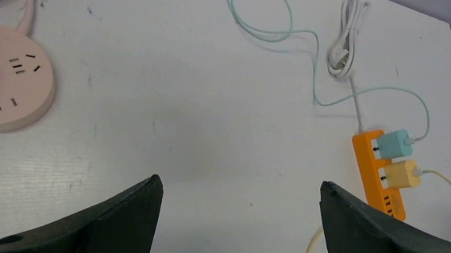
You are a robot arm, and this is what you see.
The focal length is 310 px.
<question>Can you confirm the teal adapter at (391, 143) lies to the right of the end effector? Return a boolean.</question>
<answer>true</answer>
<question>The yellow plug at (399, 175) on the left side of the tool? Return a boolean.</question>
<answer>false</answer>
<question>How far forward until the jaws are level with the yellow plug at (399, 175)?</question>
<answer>Something like 20.3 centimetres.</answer>
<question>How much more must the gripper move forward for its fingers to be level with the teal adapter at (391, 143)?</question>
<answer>Still 24.6 centimetres.</answer>
